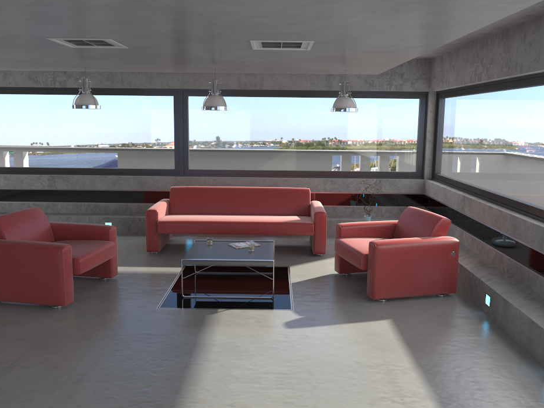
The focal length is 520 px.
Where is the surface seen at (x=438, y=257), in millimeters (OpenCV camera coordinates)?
(1831, 589, 5712)

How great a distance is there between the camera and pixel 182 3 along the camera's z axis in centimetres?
311

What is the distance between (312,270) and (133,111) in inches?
173

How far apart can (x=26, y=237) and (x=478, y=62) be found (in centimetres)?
586

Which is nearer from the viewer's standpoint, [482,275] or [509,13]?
[509,13]

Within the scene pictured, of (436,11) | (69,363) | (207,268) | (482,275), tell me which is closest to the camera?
(436,11)

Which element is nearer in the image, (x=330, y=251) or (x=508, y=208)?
(x=508, y=208)

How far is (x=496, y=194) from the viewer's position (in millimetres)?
6341

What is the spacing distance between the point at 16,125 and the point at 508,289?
8101mm

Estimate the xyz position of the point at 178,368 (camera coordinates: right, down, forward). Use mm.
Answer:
(-737, 1300, 4112)

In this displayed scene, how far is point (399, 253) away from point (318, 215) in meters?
1.99

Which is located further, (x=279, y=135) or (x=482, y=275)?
(x=279, y=135)

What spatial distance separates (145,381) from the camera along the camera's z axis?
390 cm

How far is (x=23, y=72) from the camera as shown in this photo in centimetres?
871

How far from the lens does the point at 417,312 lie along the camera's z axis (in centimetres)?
537

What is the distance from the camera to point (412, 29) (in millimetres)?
3906

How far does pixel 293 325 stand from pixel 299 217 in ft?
9.96

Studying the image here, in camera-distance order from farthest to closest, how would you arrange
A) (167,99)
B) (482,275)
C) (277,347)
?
(167,99), (482,275), (277,347)

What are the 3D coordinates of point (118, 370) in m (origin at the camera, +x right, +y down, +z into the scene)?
(-1.20, 1.30, 4.07)

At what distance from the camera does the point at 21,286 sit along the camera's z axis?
535 centimetres

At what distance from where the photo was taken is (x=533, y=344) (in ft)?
14.4

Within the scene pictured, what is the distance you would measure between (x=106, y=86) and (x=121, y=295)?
4354 millimetres

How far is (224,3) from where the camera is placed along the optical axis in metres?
3.10
